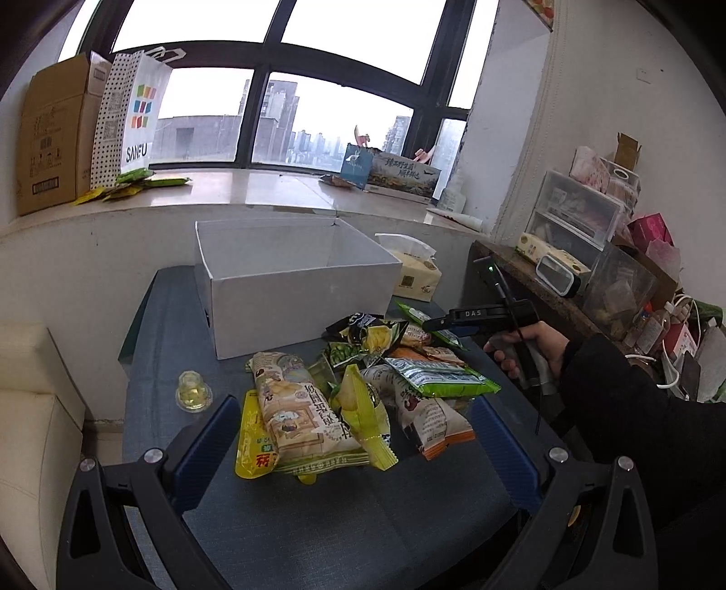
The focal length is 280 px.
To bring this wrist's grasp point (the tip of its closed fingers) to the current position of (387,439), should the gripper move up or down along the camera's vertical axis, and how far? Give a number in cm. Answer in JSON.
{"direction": "down", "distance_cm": 8.0}

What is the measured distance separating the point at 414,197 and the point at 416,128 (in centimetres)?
39.8

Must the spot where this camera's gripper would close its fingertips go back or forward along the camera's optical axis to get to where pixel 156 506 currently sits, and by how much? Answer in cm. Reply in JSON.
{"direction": "back", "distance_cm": 8.8}

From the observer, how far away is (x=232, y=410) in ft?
0.319

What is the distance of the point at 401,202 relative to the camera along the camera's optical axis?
899mm

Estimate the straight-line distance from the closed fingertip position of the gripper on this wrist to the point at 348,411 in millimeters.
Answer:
115

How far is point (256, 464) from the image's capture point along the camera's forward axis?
0.701 ft

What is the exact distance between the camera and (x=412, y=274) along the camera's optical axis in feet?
1.834

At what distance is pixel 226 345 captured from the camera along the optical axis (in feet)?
1.062

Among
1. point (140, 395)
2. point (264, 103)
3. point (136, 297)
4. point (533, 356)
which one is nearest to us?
point (140, 395)

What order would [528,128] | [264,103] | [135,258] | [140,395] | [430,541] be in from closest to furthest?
[430,541], [140,395], [135,258], [528,128], [264,103]

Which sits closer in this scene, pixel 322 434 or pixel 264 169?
pixel 322 434

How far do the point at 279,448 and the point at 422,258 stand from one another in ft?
1.595

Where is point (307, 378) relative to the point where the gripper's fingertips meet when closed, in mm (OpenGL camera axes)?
(-52, -32, -152)

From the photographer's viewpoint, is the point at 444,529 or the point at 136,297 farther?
the point at 136,297

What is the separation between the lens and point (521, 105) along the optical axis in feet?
1.995

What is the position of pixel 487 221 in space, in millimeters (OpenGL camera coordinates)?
(435, 314, -836)

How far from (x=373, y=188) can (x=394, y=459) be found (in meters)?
0.879

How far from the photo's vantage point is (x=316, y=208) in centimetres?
55.9

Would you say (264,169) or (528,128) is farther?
(264,169)

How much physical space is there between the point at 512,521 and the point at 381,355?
0.287m

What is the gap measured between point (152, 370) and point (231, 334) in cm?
12.2

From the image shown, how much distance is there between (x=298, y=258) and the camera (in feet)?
1.793

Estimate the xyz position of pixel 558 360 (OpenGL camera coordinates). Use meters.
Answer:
(0.274, -0.063, -0.308)

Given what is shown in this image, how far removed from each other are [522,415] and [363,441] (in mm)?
303

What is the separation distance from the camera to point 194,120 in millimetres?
700

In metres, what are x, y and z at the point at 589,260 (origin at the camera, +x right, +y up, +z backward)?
(0.768, 0.180, -0.677)
